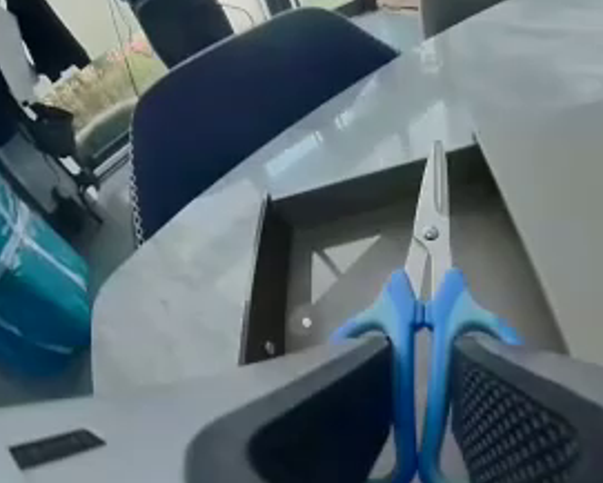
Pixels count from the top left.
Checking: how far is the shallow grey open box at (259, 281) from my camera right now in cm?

19.9

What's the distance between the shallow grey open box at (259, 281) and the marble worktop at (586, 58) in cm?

38.8

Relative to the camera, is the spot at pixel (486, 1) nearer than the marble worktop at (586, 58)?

nope

